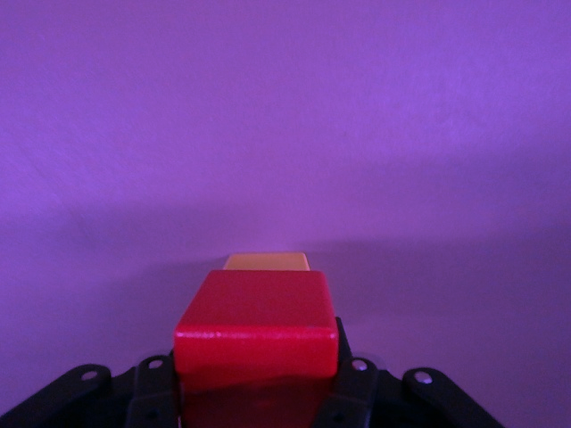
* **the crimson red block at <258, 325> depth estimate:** 10.5 cm
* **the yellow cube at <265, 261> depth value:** 21.5 cm
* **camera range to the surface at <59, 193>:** 22.5 cm
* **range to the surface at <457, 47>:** 21.4 cm
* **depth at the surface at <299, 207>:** 22.8 cm
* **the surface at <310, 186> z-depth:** 22.6 cm
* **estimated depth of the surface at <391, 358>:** 24.4 cm
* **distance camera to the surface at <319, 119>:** 22.0 cm
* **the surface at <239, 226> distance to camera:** 22.9 cm
